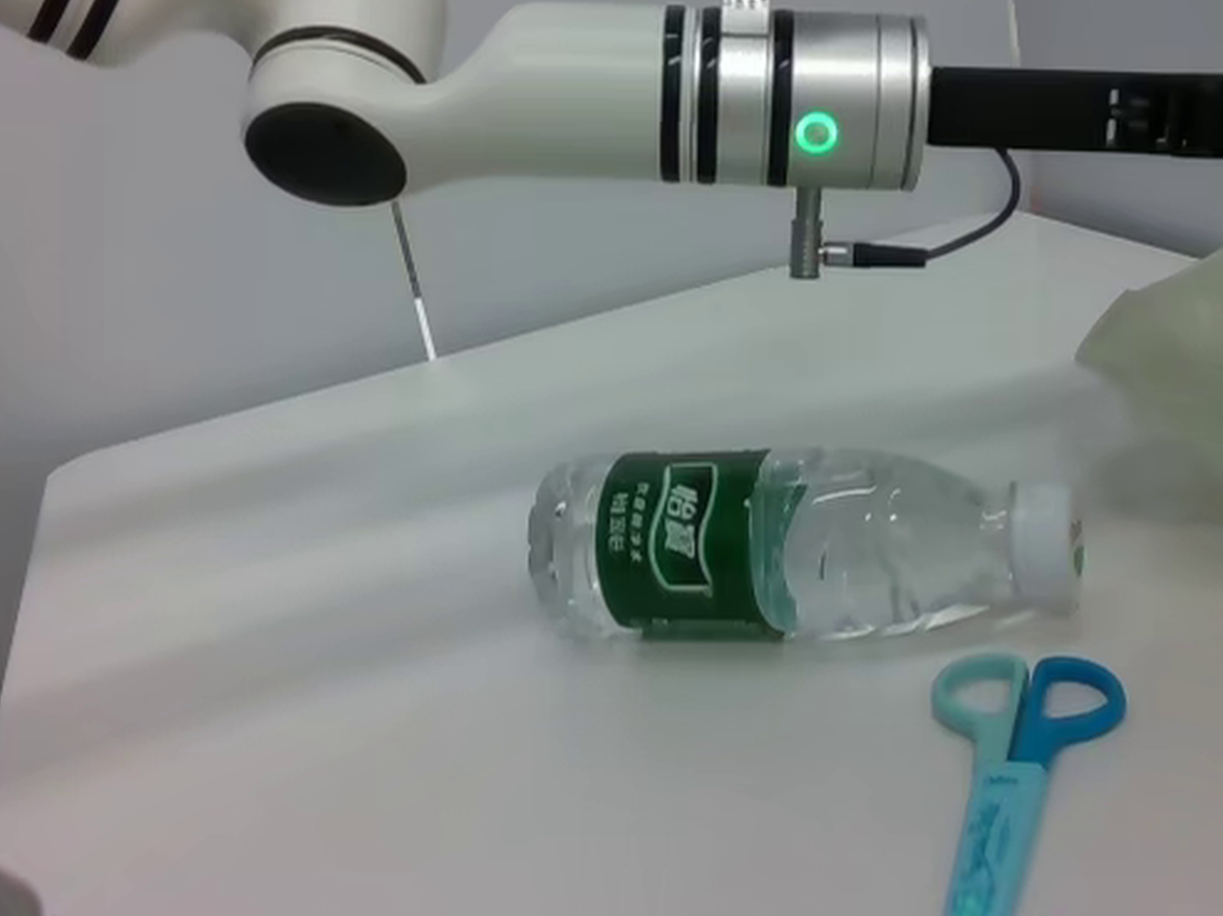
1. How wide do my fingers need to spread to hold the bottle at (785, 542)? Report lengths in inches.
Approx. 2.4 inches
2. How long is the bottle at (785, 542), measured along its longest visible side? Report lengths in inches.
Approx. 7.3 inches
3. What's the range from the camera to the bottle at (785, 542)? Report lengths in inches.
Approx. 18.6 inches
